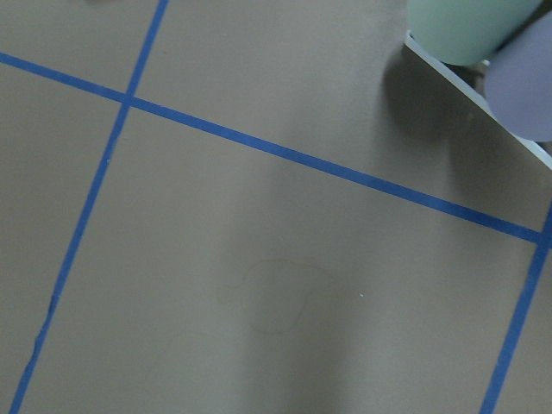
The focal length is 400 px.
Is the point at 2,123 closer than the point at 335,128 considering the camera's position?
No

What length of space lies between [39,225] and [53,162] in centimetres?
6.9

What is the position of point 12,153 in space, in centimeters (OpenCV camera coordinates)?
(-29.0, -5.7, 43.6)

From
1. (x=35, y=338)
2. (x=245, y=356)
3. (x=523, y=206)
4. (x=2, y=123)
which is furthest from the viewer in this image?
(x=2, y=123)

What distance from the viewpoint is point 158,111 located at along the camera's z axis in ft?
1.334

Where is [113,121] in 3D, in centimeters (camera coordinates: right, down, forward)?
(-16.9, -8.8, 41.4)

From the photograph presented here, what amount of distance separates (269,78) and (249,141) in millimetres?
65

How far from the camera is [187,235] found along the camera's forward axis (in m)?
0.389

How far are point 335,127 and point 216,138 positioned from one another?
11.6cm

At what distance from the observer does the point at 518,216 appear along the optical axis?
1.093ft

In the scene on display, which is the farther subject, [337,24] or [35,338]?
[35,338]

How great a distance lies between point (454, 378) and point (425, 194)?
156 mm

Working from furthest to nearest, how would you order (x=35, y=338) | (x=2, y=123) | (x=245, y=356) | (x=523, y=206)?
(x=2, y=123), (x=35, y=338), (x=245, y=356), (x=523, y=206)

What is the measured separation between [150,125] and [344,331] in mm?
276

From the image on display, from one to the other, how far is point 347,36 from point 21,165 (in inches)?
14.45

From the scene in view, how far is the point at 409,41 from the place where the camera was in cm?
36.0

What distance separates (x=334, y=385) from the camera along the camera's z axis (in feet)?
1.152

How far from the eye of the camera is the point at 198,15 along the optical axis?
40.6cm

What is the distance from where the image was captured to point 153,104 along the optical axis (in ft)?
1.339

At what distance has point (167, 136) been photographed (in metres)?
0.402

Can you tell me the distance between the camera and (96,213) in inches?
16.13

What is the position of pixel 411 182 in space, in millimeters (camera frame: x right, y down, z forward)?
(120, -20, 352)

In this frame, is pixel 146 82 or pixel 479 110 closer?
pixel 479 110
